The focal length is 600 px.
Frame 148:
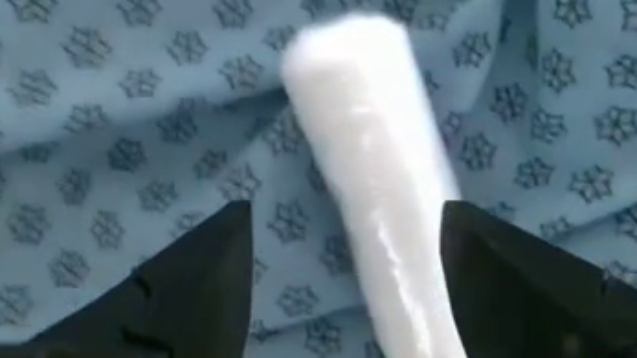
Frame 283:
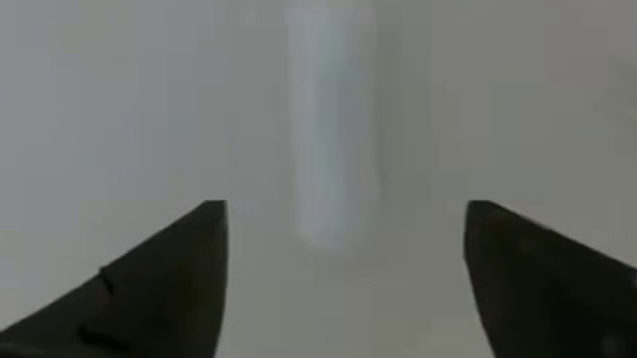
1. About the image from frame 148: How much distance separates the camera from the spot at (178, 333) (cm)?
Around 6.3 centimetres.
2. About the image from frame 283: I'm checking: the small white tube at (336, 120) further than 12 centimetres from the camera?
Yes.
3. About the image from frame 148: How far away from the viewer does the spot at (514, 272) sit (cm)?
Around 8.0 centimetres.
